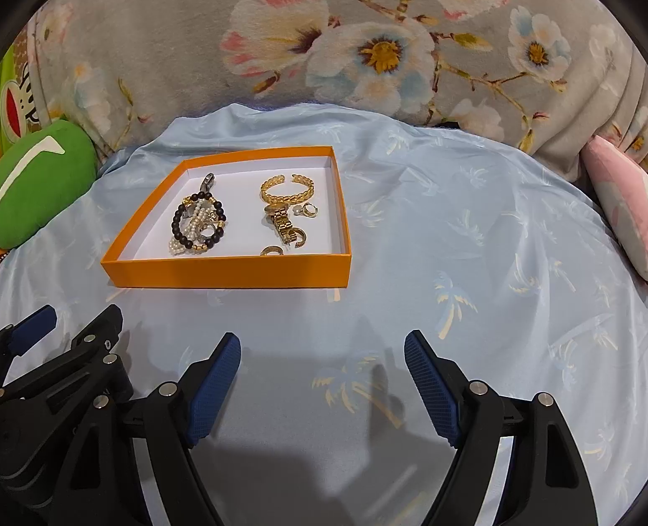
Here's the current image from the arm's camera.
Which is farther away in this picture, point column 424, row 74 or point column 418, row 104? Point column 418, row 104
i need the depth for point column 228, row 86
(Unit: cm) 35.4 centimetres
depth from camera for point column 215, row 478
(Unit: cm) 8.6 centimetres
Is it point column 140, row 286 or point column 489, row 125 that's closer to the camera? Point column 140, row 286
